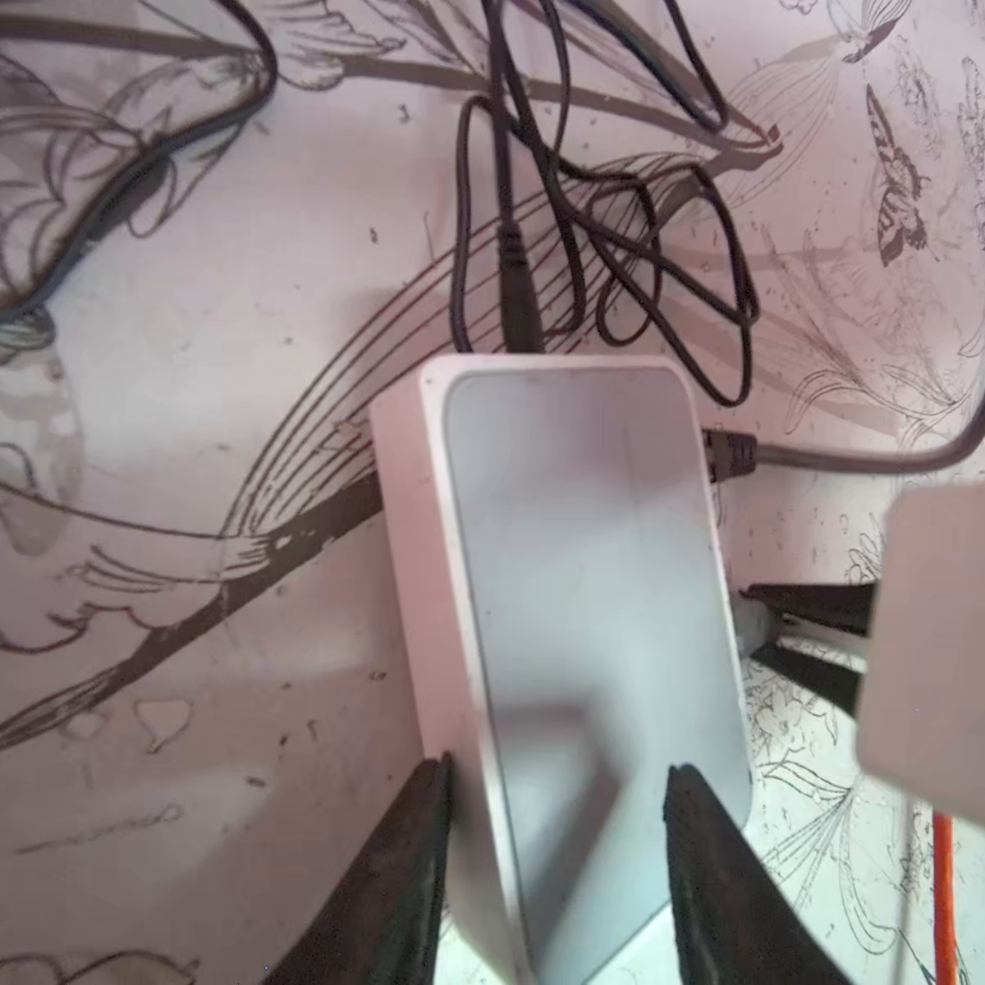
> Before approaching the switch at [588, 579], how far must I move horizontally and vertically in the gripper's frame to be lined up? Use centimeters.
right: 0.6 cm, up: 2.7 cm
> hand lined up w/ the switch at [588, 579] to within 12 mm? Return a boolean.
false
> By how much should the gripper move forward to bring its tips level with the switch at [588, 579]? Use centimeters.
2.2 cm
